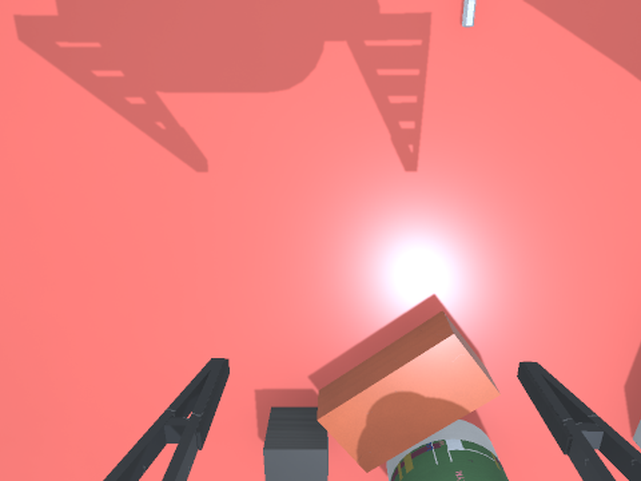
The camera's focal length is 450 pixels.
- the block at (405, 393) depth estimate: 20 centimetres.
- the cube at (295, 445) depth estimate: 20 centimetres.
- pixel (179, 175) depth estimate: 19 centimetres.
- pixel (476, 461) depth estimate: 20 centimetres.
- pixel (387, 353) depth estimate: 21 centimetres.
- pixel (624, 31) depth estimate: 17 centimetres.
